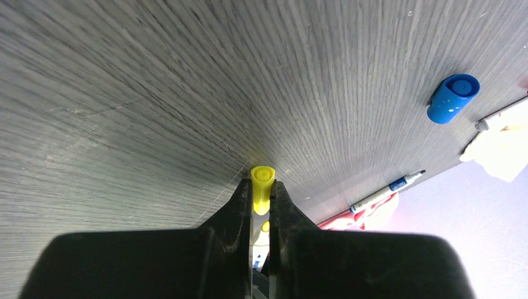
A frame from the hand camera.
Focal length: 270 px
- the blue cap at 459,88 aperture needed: 18 millimetres.
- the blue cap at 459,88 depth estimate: 138 millimetres.
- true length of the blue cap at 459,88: 31 millimetres.
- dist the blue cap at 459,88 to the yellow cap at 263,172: 111 millimetres.
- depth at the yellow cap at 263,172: 137 millimetres.
